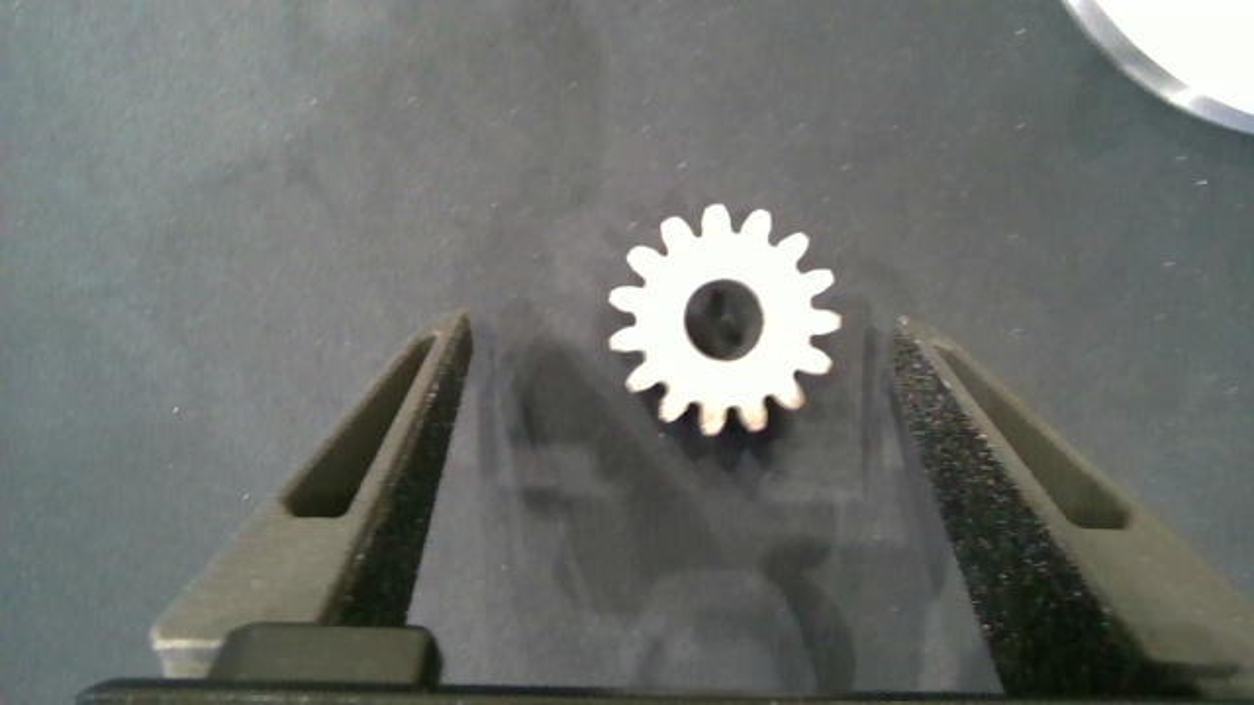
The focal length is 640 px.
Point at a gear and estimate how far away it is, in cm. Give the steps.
Position in the image: (720, 382)
Edges: (635, 319), (839, 319)
Size in pixels = 839 - 635 = 204 px
Real size ≈ 3.7 cm
Distance from the camera = focal length × real size / size in pixels = 640 × 3.7 / 204 = 11.6 cm
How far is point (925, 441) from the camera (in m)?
0.110
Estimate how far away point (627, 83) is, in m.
0.144
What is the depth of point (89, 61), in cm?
14.4
